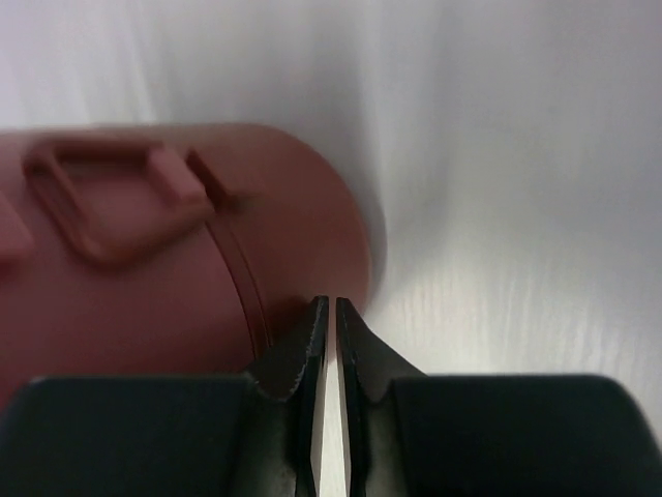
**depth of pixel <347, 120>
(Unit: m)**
0.194 metres.

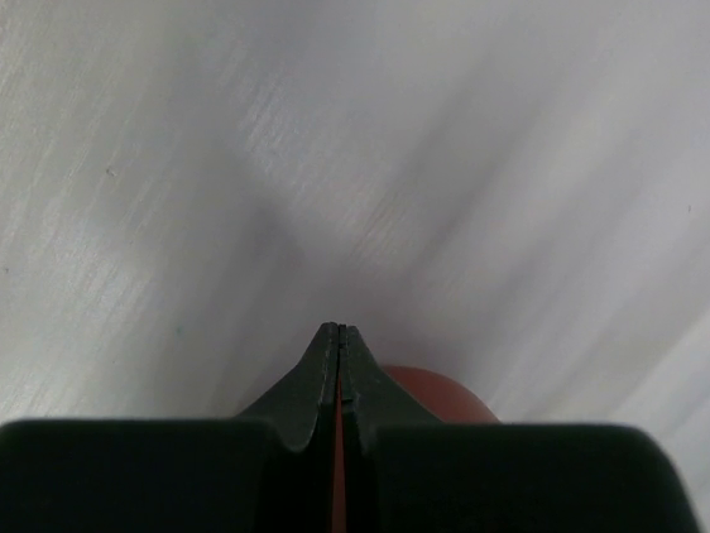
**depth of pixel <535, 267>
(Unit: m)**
0.222 metres.

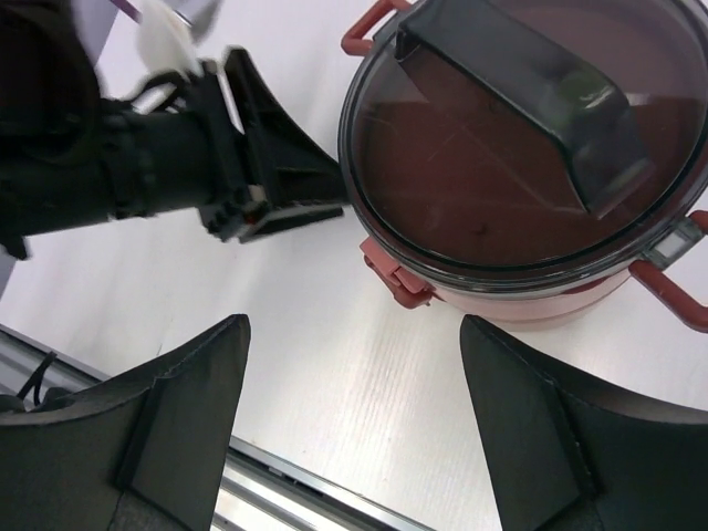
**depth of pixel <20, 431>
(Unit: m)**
0.050 metres.

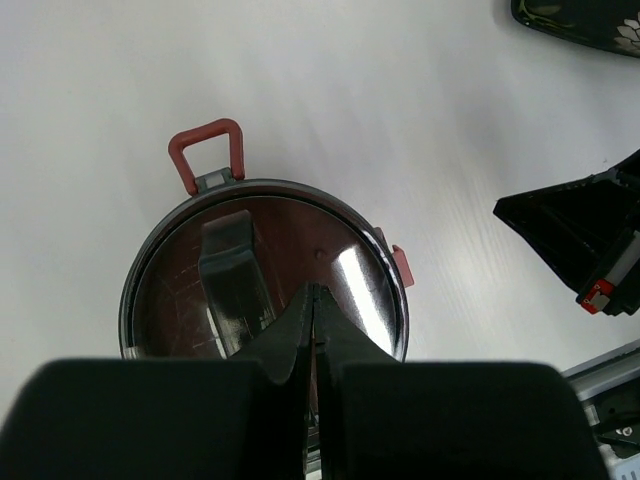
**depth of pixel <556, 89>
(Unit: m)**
0.376 metres.

